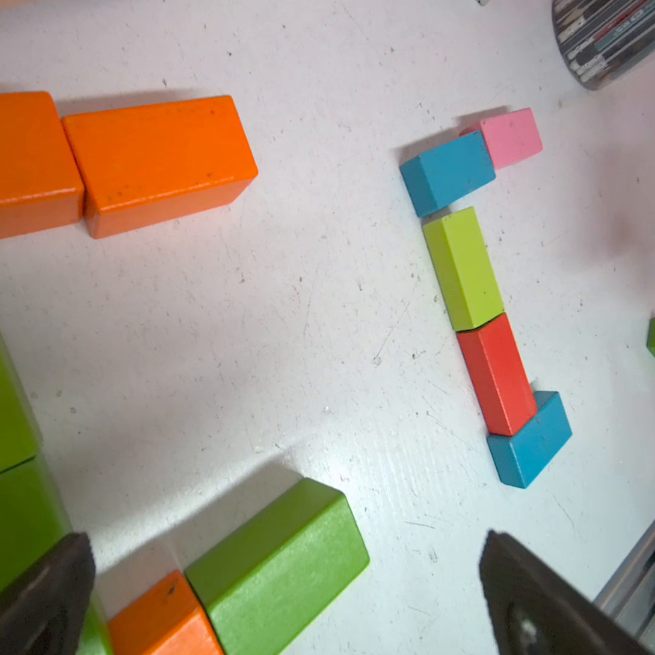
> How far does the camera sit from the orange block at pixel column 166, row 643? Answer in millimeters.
117
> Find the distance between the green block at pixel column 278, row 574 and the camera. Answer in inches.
5.3
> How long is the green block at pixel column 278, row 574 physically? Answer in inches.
2.3
